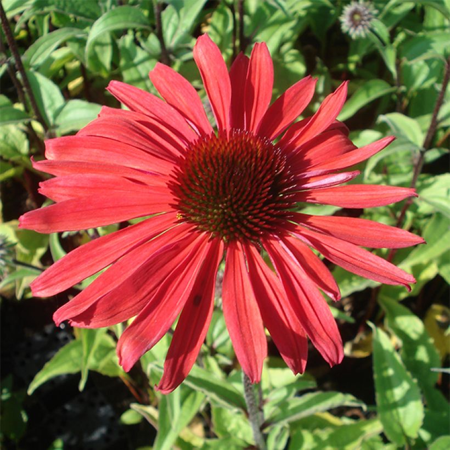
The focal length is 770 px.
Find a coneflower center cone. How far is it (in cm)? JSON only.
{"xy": [234, 185], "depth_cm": 21.0}
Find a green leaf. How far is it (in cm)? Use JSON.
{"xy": [394, 392], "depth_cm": 26.0}
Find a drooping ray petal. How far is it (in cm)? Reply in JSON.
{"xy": [95, 211], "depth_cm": 19.7}
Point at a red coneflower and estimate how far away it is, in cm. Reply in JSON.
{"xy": [212, 216], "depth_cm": 20.8}
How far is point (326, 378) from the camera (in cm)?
31.3
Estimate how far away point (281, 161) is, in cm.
21.4
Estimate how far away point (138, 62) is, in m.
0.287
